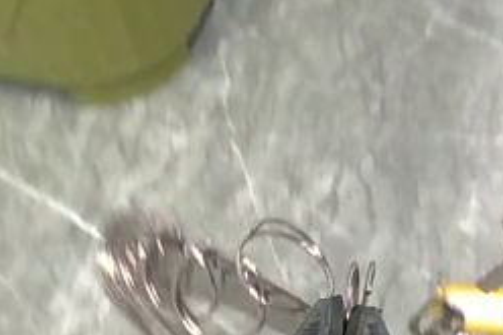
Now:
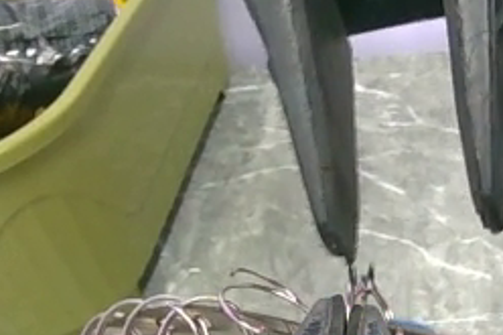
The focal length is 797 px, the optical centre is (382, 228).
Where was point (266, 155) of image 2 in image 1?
out of view
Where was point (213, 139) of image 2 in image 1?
out of view
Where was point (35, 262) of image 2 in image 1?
out of view
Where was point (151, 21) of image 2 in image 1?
out of view
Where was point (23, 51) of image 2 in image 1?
out of view
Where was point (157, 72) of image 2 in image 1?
out of view
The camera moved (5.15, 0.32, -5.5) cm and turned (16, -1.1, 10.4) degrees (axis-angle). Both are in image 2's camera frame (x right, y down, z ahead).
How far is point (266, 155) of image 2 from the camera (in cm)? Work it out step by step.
Same point in image 1: out of view, so can't triangulate
Estimated depth ≈ 63.1 cm
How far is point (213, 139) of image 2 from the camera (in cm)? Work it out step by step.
Same point in image 1: out of view, so can't triangulate
Estimated depth ≈ 65.8 cm
